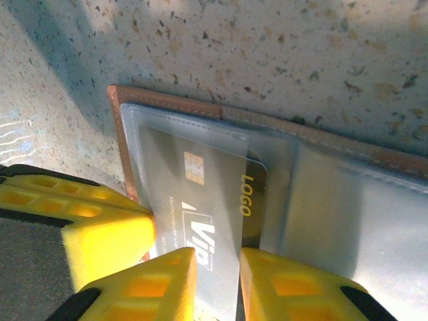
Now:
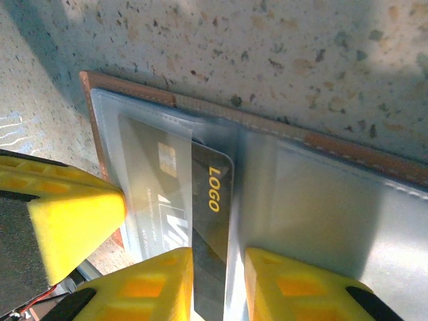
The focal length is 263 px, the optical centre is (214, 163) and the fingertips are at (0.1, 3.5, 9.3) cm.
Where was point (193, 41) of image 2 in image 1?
[251, 57]
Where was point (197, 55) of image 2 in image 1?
[255, 72]
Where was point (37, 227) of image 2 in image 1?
[69, 253]
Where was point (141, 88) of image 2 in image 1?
[182, 102]
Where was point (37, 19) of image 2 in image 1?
[59, 24]
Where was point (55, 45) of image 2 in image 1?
[78, 51]
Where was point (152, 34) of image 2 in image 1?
[200, 46]
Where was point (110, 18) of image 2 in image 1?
[149, 27]
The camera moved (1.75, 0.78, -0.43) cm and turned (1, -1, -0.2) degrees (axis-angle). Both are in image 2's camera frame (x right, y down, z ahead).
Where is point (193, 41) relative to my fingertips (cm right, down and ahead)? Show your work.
Same point in image 1: (251, 57)
Lens distortion: small
Without the rotation = (251, 57) rotated by (-1, 1, 0.2) degrees = (256, 62)
Shift in x = 256 - 193 = 63 px
Pixels from centre = 256 - 214 = 42 px
Depth = (focal length * move right - pixels from centre * move ahead) / shift = (263 * 1.75 - 42 * (-0.43)) / 63 = (460.25 - (-18.06)) / 63 = 478.31 / 63 = 7.6 cm
Right of the camera = (x - centre x) * depth / focal length = (193 - 214) * 7.6 / 263 = -0.6 cm
Down from the camera = (y - centre y) * depth / focal length = (41 - 163) * 7.6 / 263 = -3.5 cm
From the fingertips = (right, down, depth) - fingertips = (-0.6, -3.5, 7.6) - (0.1, 3.5, 9.3) = (-0.7, -7.0, -1.7) cm
Would the fingertips close on that exact spot? no
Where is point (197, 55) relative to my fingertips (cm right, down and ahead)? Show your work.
Same point in image 1: (255, 72)
Lens distortion: small
Without the rotation = (255, 72) rotated by (-1, 1, 0.2) degrees = (260, 77)
Shift in x = 260 - 197 = 63 px
Pixels from centre = 260 - 214 = 46 px
Depth = (focal length * move right - pixels from centre * move ahead) / shift = (263 * 1.75 - 46 * (-0.43)) / 63 = (460.25 - (-19.78)) / 63 = 480.03 / 63 = 7.6 cm
Right of the camera = (x - centre x) * depth / focal length = (197 - 214) * 7.6 / 263 = -0.5 cm
Down from the camera = (y - centre y) * depth / focal length = (55 - 163) * 7.6 / 263 = -3.1 cm
From the fingertips = (right, down, depth) - fingertips = (-0.5, -3.1, 7.6) - (0.1, 3.5, 9.3) = (-0.6, -6.6, -1.7) cm
Would the fingertips close on that exact spot? no
